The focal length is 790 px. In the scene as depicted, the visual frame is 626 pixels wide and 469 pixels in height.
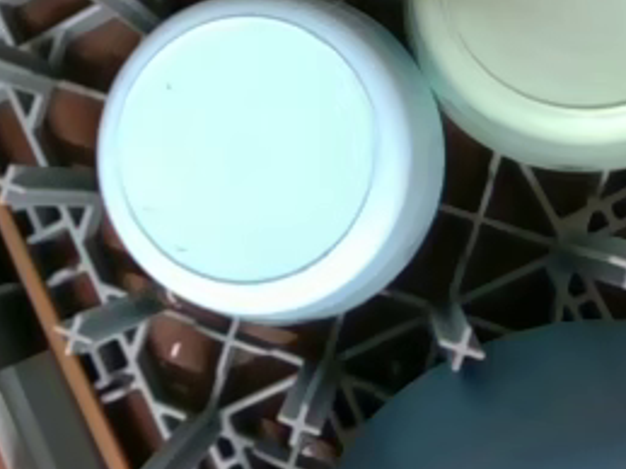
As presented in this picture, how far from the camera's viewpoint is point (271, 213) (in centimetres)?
23.2

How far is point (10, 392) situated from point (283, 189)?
0.136 metres

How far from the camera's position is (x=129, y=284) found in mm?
326

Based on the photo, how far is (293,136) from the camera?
0.230m

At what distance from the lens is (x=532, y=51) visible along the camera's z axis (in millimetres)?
222

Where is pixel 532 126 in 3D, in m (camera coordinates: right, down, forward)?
(0.062, -0.031, 0.227)

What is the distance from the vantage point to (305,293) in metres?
0.234

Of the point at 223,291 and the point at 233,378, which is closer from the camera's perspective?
the point at 223,291

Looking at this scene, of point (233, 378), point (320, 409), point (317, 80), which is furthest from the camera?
point (233, 378)

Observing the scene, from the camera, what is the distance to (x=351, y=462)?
0.842 feet

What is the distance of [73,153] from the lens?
0.336 meters

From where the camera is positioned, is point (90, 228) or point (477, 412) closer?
point (477, 412)

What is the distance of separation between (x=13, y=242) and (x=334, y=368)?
0.142 m

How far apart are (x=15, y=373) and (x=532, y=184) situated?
0.207m

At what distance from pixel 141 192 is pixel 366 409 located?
0.136m

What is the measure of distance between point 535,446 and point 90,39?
23.9 cm

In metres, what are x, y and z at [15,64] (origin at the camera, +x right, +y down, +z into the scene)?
(-0.115, -0.065, 0.289)

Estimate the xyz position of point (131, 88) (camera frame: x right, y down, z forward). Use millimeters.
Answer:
(-56, -45, 236)

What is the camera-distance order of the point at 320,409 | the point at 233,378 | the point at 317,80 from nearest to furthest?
the point at 317,80, the point at 320,409, the point at 233,378

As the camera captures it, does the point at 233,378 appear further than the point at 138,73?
Yes

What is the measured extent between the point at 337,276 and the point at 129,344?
0.416ft

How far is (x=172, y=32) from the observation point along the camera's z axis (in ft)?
0.768

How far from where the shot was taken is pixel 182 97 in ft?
0.767
